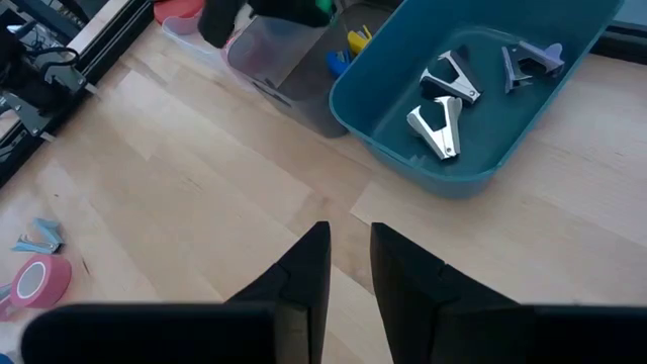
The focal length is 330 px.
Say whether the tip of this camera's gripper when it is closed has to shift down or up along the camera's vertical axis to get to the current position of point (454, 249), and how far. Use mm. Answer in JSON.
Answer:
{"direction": "down", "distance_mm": 38}

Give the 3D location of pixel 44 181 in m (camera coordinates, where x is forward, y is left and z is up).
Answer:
(0.511, 0.434, -0.001)

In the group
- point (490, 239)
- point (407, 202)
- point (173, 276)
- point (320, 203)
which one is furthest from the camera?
point (173, 276)

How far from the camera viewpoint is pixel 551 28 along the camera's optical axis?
0.285m

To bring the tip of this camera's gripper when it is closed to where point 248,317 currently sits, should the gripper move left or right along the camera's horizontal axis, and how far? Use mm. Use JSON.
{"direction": "left", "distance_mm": 18}

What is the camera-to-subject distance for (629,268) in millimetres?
226

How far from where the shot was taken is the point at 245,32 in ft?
1.142

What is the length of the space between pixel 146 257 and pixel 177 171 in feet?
0.360

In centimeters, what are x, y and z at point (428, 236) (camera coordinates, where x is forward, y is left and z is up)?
(28.1, -9.1, -4.7)

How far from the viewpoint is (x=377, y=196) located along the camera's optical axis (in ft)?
1.023

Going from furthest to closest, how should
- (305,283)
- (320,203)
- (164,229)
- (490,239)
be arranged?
1. (164,229)
2. (320,203)
3. (490,239)
4. (305,283)

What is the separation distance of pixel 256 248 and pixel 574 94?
0.326 meters

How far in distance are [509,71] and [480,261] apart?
0.557ft

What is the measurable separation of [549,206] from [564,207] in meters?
0.010

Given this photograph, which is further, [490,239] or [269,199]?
[269,199]

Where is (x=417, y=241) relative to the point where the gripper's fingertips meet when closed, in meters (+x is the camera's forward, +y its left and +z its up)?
(0.174, -0.072, -0.033)

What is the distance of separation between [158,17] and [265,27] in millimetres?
291

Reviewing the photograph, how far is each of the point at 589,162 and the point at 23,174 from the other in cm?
76.1

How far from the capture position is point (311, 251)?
81 millimetres

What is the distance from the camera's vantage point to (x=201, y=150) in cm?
41.8

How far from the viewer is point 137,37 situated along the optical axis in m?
0.589

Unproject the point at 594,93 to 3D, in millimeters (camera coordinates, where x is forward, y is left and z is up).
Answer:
(280, -235, 75)

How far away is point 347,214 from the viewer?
316mm

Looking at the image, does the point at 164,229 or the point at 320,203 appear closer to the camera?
the point at 320,203

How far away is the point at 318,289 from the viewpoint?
0.068m

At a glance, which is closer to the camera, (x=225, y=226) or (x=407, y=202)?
(x=407, y=202)

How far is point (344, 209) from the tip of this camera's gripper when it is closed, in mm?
210
